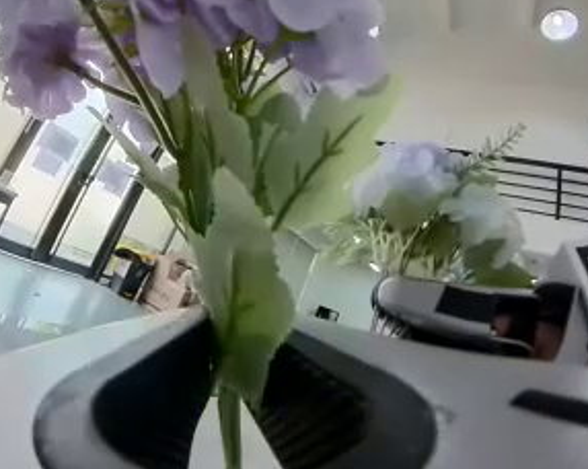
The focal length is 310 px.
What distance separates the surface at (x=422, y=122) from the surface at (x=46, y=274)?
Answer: 592.7 cm.
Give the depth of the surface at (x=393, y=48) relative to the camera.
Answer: 548.5 cm.
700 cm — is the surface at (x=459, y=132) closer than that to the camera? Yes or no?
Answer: Yes.
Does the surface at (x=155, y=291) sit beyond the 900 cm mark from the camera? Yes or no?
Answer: No.
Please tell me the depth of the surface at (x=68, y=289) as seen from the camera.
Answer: 284.9 cm.
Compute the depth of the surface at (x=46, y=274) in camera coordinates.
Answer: 279.1 cm.
